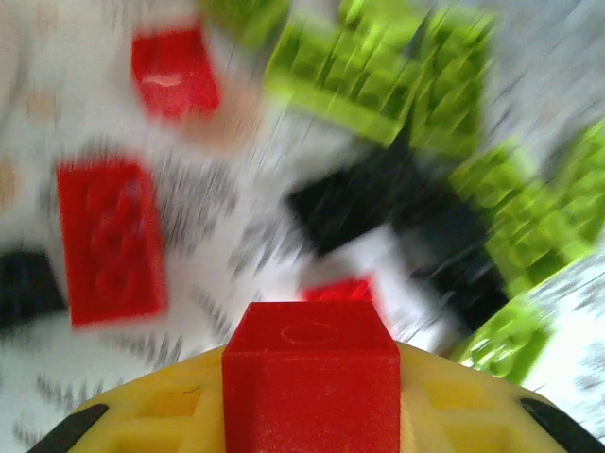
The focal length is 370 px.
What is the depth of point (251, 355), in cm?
6.6
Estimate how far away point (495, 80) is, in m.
0.196
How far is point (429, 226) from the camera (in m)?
0.150
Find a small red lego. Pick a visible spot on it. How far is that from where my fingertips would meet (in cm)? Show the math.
Where the fingertips would meet: at (312, 361), depth ~ 9.4 cm
Small red lego: at (110, 217), depth ~ 14.3 cm
Forward = object depth - fingertip depth = 14.3 - 9.4 = 4.9 cm
Right of the fingertips ~ -7.8 cm
Down from the fingertips ~ -3.8 cm
Straight-line distance = sqrt(forward**2 + right**2 + down**2) = sqrt(4.9**2 + (-7.8)**2 + (-3.8)**2) = 10.0 cm
